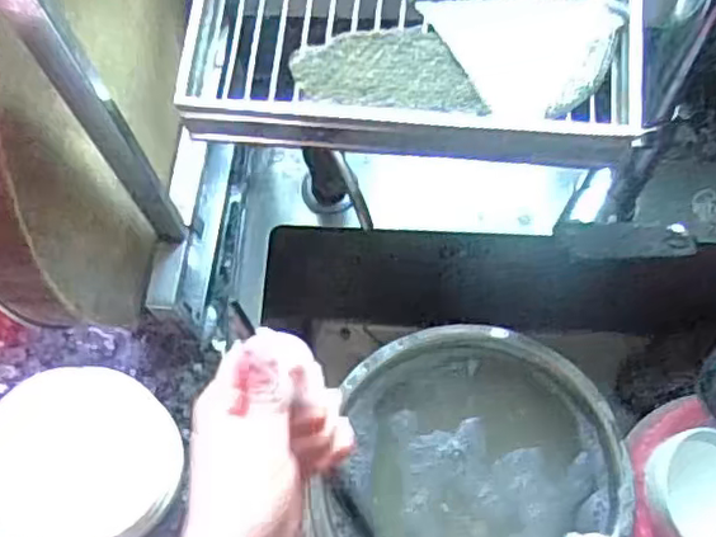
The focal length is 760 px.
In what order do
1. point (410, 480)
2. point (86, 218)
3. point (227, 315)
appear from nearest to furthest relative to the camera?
point (86, 218) → point (227, 315) → point (410, 480)

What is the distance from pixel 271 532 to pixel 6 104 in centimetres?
23.2

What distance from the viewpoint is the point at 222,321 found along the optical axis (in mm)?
603

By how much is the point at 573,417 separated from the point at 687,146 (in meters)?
0.255

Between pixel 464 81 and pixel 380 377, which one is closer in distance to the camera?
pixel 464 81

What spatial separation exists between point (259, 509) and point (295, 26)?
1.008 feet

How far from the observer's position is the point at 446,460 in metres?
0.673

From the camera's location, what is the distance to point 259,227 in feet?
2.113

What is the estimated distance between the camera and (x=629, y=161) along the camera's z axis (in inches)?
21.06

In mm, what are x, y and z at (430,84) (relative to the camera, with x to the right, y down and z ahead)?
(45, -110, 469)

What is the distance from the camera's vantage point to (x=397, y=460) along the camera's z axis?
67.6cm

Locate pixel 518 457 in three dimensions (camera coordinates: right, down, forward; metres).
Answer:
(0.146, 0.172, 0.674)

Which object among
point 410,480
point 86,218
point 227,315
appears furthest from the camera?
point 410,480

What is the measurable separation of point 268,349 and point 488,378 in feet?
1.356

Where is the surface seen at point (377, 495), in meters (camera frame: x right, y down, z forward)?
(0.018, 0.205, 0.668)

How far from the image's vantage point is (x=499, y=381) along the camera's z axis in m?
0.717

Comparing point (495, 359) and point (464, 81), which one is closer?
point (464, 81)

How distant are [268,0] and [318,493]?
0.405 m

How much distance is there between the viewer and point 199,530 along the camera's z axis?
337mm

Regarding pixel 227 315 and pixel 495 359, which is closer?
pixel 227 315

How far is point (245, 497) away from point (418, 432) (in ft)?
1.203

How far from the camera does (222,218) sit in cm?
62.5

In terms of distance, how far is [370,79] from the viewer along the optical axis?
1.553 feet
